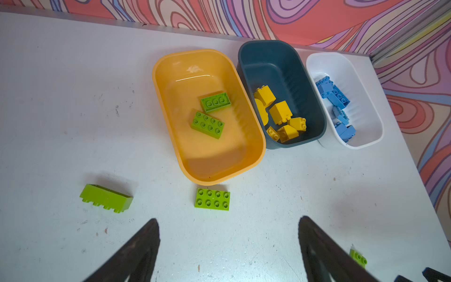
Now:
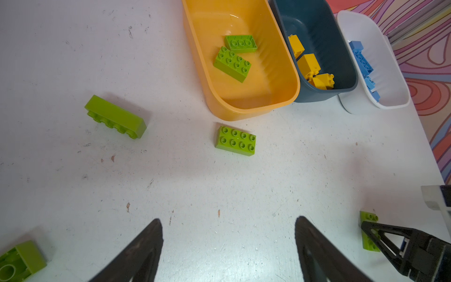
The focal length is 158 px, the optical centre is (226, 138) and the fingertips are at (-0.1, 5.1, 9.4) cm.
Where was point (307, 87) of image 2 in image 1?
[273, 144]
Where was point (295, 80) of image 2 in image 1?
[261, 139]
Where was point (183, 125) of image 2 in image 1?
[165, 190]
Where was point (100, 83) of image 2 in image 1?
[93, 164]
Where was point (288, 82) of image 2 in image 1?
[257, 139]
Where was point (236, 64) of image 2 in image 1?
[210, 126]
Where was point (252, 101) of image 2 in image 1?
[228, 155]
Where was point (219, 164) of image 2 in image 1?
[198, 221]
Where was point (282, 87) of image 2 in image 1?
[253, 142]
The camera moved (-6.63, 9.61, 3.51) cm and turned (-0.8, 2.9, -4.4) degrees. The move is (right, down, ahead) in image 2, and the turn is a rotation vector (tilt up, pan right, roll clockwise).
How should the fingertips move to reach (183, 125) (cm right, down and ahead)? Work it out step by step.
In image 1: (165, 190)
Lens distortion: small, but non-square pixels can throw off triangulation
Depth by eye ≈ 25.5 cm
Right of the camera ≈ -7.0 cm
Down from the camera ≈ -1.9 cm
Offset = (right, down, depth) - fingertips = (-7.0, -1.9, 25.5) - (-0.1, 5.1, 9.4) = (-6.9, -7.0, 16.1) cm
Would closing now pinch that exact spot? no
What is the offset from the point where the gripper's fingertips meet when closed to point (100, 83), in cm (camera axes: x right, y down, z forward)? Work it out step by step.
In image 1: (93, 164)
Lens distortion: small, but non-square pixels can throw off triangulation
Depth by eye ≈ 23.3 cm
Right of the camera ≈ -18.7 cm
Down from the camera ≈ -7.6 cm
Offset = (right, down, depth) - fingertips = (-18.7, -7.6, 23.3) - (-0.1, 5.1, 9.4) = (-18.6, -12.7, 13.9) cm
Would closing now pinch that exact spot? no
